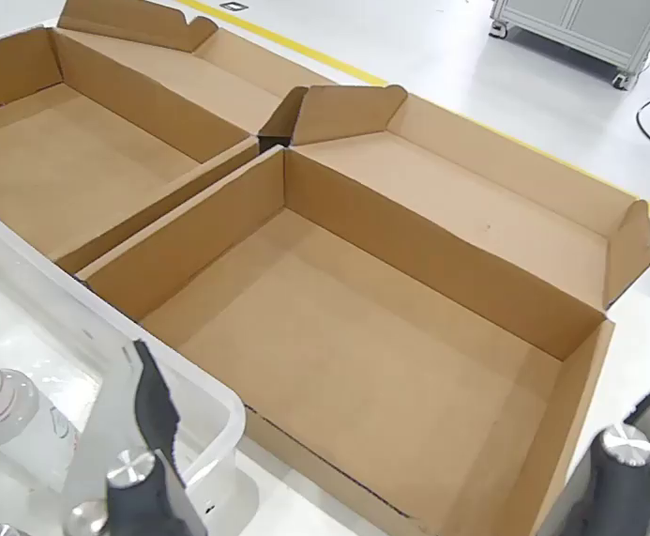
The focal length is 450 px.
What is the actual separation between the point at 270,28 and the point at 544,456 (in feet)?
7.715

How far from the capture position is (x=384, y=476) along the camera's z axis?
295 millimetres

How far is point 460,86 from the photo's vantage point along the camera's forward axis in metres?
2.028

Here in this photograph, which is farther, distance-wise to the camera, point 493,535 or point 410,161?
point 410,161

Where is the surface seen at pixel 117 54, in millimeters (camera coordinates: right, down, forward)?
(-223, -228, 535)

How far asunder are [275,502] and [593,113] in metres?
2.314

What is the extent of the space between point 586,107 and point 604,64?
2.267 feet

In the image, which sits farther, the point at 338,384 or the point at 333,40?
the point at 333,40

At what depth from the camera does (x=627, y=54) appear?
2072 millimetres

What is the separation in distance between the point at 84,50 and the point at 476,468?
57.3 cm

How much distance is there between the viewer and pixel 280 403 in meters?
0.330

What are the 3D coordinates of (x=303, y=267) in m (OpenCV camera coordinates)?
(-0.021, 0.000, 0.420)

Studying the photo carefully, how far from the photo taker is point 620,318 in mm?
404

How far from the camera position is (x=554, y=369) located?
35.4 centimetres

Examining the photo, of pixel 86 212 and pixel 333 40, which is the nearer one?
pixel 86 212

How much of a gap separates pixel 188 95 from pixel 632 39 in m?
2.442

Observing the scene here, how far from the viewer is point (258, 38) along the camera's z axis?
84.16 inches

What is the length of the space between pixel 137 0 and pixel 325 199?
39.8 cm

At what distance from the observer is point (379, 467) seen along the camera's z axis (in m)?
0.298

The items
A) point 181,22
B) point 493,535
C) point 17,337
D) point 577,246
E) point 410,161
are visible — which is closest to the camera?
point 493,535

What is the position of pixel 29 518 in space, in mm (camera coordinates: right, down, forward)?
(-180, 151, 278)

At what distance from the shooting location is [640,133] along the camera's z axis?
189.3 cm

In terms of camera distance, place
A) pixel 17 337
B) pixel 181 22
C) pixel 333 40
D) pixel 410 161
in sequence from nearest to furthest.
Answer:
1. pixel 17 337
2. pixel 410 161
3. pixel 181 22
4. pixel 333 40
